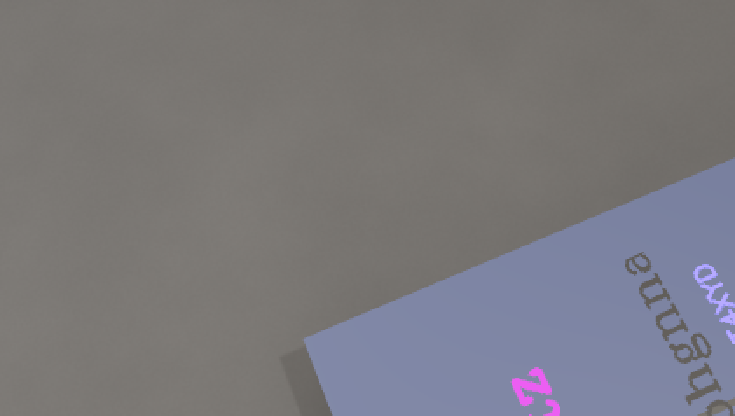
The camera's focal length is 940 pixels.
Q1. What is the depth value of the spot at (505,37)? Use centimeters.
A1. approximately 25.1 cm

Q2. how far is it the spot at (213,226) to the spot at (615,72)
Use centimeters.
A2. approximately 11.1 cm

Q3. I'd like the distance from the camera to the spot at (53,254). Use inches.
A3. approximately 9.3 in

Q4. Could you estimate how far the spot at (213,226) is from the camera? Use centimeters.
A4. approximately 23.5 cm

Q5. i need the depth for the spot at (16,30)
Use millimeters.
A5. approximately 263 mm

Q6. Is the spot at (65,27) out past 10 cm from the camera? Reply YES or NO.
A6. YES

